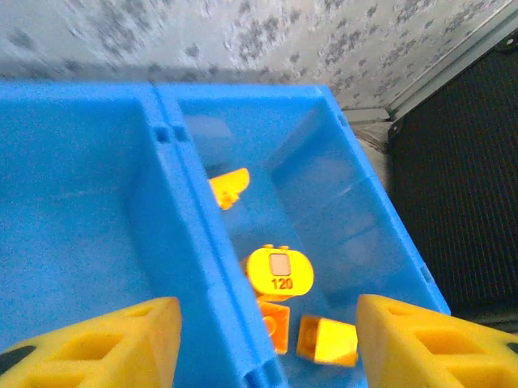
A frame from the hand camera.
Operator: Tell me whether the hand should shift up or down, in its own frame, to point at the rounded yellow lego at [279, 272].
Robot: down
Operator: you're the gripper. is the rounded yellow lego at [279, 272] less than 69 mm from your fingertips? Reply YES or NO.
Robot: NO
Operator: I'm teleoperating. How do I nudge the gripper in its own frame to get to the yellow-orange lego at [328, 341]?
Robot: 50 mm to the right / 145 mm down / 110 mm forward
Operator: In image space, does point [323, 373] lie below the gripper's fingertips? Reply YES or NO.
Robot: YES
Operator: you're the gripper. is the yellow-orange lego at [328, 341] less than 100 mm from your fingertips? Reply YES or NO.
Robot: NO
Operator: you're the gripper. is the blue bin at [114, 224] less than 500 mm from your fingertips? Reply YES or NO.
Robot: YES
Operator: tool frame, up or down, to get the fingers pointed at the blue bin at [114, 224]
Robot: down
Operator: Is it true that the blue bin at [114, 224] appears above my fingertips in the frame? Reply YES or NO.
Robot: YES
